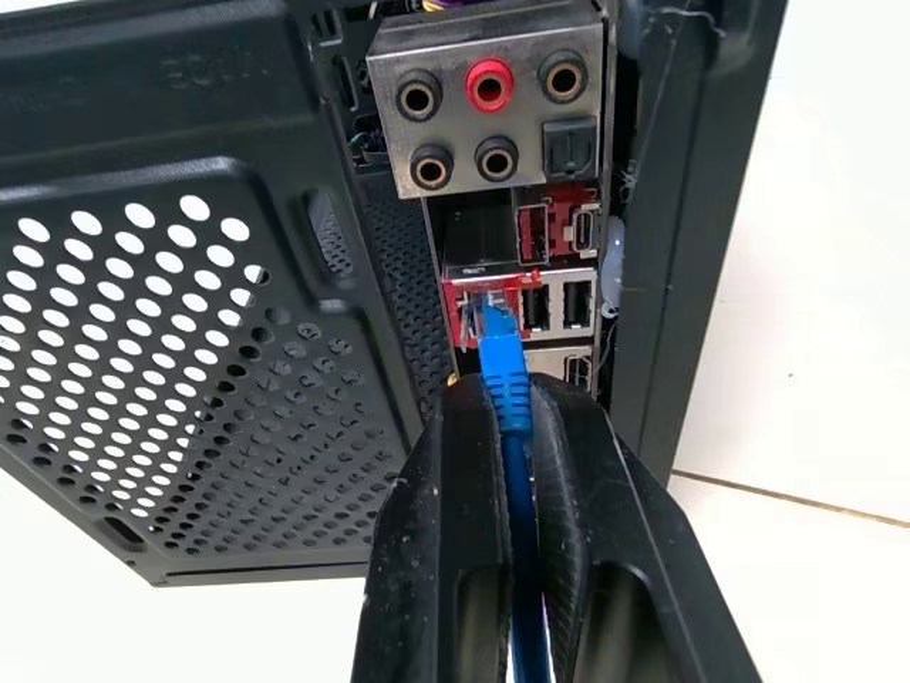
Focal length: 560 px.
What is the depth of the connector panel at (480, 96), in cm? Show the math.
True size ~ 3.8 cm
Edges: (376, 108), (608, 82)
Size in pixels = sqrt((608 - 376)**2 + (108 - 82)**2) = 233 px
Distance = focal length * true size / size in pixels = 560 * 3.8 / 233 = 9.1 cm
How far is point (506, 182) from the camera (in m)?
0.102
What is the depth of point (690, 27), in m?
0.079
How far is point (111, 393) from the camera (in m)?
0.134
